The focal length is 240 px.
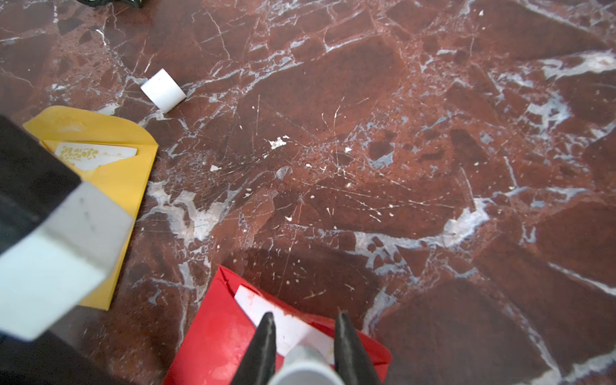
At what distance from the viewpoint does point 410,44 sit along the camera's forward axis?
0.633 ft

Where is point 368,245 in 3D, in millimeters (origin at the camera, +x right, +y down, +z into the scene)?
(38, 31, 150)

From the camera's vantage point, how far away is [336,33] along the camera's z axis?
0.204 metres

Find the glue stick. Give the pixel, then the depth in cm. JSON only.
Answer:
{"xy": [306, 372], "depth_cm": 6.7}

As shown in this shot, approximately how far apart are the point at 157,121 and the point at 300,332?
18.5 cm

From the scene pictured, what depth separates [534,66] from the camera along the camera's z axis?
0.581 feet

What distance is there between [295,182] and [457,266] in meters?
0.111

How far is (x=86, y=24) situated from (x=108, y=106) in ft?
0.372

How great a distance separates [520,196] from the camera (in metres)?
0.151

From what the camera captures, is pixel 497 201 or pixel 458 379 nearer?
pixel 458 379

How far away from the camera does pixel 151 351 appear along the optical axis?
14.2 centimetres

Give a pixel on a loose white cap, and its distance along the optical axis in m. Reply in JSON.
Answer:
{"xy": [163, 91], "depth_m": 0.177}

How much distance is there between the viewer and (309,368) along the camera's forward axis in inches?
2.64

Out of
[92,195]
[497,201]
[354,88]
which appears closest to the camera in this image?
[92,195]

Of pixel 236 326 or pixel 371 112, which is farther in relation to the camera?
pixel 371 112

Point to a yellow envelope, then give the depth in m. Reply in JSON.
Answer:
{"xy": [128, 180], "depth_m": 0.174}

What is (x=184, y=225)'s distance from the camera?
0.164 metres

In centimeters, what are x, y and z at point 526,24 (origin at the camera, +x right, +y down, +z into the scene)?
(17.3, -12.4, 18.9)

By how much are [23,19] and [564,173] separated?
0.514 metres

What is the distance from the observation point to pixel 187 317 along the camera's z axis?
0.146 metres
